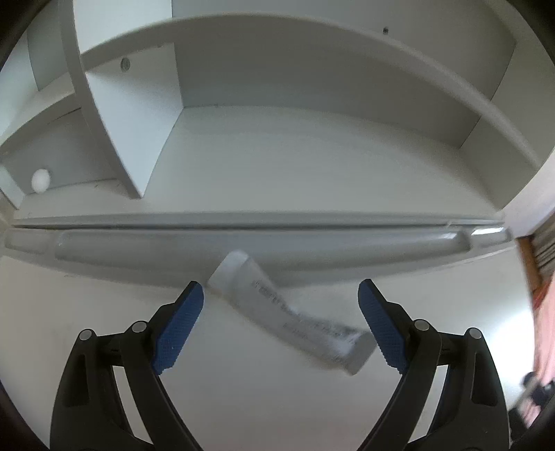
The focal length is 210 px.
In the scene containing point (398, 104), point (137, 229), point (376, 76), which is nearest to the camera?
point (137, 229)

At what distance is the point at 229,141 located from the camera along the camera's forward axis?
0.190 meters

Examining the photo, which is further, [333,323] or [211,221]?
[211,221]

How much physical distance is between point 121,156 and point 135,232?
57mm

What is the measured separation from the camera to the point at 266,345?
109mm

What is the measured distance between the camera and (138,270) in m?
0.120

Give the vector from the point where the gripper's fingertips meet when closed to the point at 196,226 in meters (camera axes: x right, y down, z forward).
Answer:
(-0.057, -0.034, 0.012)

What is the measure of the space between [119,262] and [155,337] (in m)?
0.089

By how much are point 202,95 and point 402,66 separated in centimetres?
25.0

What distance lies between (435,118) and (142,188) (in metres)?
0.391

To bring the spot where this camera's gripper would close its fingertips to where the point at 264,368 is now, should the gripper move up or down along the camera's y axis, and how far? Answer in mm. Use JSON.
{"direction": "down", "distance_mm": 46}

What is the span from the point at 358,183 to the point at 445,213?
0.368ft

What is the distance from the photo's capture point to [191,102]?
8.45 inches

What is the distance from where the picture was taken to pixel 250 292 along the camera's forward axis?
124mm

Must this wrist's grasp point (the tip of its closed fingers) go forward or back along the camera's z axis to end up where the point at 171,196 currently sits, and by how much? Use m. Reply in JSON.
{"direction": "forward", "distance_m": 0.021}

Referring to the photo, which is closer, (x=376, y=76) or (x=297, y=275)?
(x=297, y=275)

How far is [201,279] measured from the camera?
0.124m

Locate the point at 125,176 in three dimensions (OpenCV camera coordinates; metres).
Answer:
(-0.113, -0.036, 0.125)

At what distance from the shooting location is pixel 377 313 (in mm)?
85

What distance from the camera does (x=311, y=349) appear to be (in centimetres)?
11.0

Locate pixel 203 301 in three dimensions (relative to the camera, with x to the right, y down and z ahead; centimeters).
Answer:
(-4.2, 4.2, 10.9)

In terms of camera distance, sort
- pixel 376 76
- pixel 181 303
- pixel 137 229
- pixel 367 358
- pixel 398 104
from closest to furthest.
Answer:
pixel 181 303
pixel 367 358
pixel 137 229
pixel 376 76
pixel 398 104

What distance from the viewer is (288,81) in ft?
0.676

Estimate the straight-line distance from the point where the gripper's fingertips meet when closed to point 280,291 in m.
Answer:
0.007

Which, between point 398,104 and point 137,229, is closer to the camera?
point 137,229

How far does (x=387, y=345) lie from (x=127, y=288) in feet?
0.503

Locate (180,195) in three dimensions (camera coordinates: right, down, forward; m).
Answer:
(-0.076, -0.023, 0.153)
